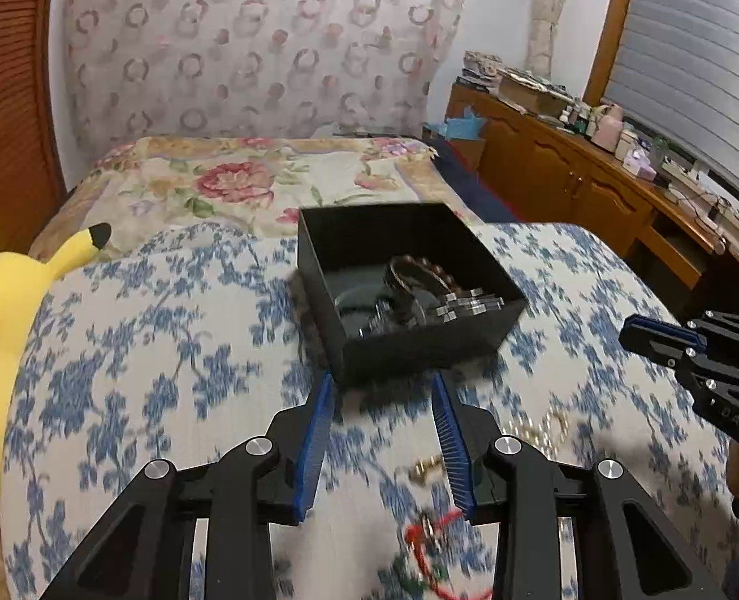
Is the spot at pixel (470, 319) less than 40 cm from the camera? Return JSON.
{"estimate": true}
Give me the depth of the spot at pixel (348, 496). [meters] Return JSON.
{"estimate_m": 0.166}
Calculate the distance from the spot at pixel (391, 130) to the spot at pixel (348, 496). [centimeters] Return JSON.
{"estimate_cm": 216.9}
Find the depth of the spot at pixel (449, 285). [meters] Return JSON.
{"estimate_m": 0.283}
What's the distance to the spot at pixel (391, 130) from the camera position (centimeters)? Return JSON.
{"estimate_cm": 198.9}
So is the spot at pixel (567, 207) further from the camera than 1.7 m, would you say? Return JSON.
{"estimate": false}
